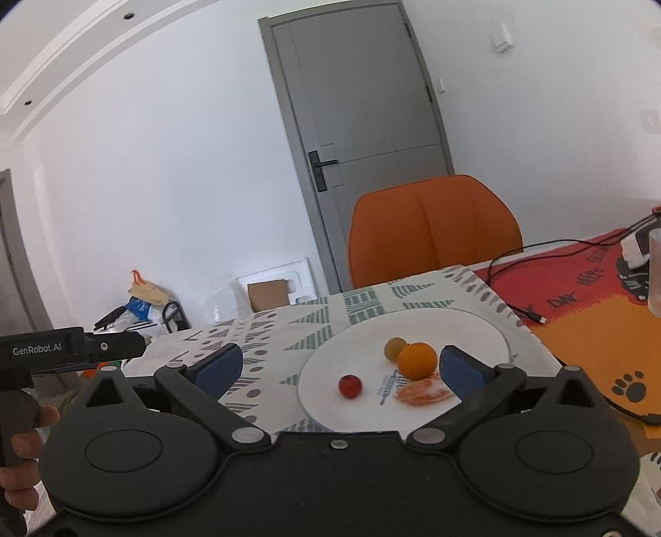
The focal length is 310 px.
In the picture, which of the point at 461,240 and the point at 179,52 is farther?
the point at 179,52

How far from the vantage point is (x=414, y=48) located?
144.3 centimetres

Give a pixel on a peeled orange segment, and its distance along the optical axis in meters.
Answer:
[422, 395], 0.251 meters

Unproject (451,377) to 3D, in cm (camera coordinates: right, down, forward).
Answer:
(4.5, 4.2, 11.3)

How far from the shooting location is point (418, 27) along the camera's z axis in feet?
4.302

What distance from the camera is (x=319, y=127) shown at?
5.199 feet

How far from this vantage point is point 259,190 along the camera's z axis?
5.512ft

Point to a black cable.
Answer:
(533, 316)

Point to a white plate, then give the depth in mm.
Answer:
[463,331], 314 mm

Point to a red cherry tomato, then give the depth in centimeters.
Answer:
[350, 386], 29.2 centimeters

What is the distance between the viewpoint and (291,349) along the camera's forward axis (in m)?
0.426

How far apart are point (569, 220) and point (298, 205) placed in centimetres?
135.7

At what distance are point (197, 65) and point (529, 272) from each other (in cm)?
200.7

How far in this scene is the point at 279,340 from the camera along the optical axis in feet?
1.509

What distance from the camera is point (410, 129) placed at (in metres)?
1.590

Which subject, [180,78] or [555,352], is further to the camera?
[180,78]

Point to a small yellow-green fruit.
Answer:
(395, 348)

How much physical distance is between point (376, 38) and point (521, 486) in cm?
199.9

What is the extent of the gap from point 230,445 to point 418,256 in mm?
792

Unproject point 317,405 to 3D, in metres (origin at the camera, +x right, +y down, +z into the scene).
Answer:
(-0.020, 0.120, 0.264)

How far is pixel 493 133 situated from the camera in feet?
3.574

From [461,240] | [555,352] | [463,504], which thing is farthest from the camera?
[461,240]
